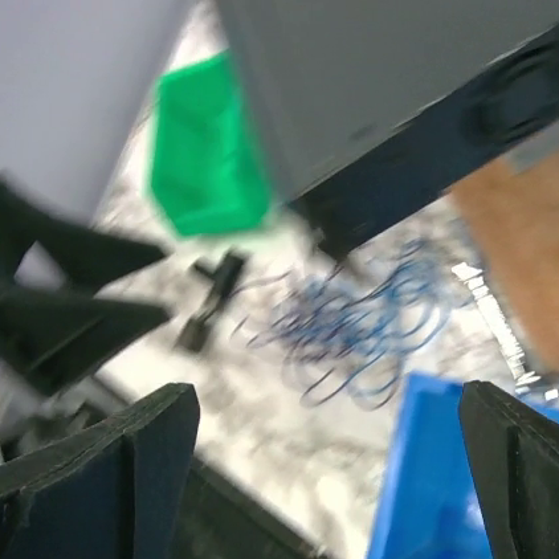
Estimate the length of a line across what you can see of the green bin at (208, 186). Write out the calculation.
Real span ≈ 18.9 cm
Edges: (174, 72), (223, 232)
Span in the image = √((223 - 174)² + (232 - 72)²) = 167 px
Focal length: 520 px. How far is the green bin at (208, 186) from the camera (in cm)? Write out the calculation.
Distance from the camera = focal length · real span / span in the image = 520 · 18.9 / 167 = 58.9 cm
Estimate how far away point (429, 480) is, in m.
0.411
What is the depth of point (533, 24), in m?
0.142
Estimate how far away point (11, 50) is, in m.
0.616
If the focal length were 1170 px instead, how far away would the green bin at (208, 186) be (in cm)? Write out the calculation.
Distance from the camera = focal length · real span / span in the image = 1170 · 18.9 / 167 = 132.4 cm
